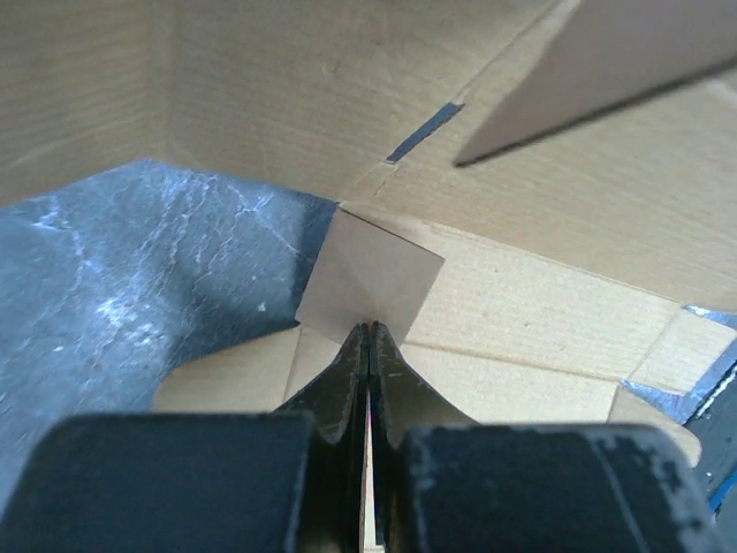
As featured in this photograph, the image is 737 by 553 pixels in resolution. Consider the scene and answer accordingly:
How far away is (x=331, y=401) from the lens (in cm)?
8.5

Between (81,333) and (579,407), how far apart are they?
0.212m

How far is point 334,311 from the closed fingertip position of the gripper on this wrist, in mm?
14

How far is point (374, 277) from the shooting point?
0.475 feet

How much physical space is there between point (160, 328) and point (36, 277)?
38mm

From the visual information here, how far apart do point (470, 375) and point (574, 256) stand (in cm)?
6.4

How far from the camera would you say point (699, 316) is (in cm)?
22.0

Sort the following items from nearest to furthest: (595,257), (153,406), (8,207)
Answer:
(8,207) < (153,406) < (595,257)

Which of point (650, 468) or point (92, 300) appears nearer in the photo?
point (650, 468)

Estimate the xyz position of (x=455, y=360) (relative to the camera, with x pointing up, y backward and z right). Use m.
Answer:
(-0.034, -0.188, 0.033)

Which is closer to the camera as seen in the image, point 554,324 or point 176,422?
point 176,422

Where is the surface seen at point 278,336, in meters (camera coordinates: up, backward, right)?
(-0.021, -0.162, -0.035)

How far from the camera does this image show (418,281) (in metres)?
0.141

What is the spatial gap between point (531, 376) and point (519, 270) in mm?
55

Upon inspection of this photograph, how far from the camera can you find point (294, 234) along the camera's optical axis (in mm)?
159

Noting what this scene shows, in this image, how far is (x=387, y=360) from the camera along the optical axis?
11.0 centimetres

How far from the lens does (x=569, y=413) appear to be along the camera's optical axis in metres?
0.216

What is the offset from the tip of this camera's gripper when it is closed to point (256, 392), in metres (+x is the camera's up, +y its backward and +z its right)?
(-0.021, -0.010, -0.040)

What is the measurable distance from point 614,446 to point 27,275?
15.7 cm

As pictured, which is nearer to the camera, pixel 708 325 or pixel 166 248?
pixel 166 248

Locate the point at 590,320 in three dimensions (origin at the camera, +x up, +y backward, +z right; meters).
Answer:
(-0.019, -0.202, 0.096)

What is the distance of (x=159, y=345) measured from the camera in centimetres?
14.9

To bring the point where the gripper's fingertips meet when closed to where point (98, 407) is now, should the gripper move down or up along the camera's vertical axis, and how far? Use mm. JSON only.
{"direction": "down", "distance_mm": 23}

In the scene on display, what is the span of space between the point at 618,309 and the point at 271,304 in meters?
0.154

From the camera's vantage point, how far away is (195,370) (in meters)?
0.153

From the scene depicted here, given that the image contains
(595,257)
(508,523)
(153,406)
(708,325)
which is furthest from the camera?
(708,325)

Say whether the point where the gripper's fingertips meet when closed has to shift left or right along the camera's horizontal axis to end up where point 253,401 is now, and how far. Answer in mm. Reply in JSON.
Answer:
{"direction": "left", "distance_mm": 41}
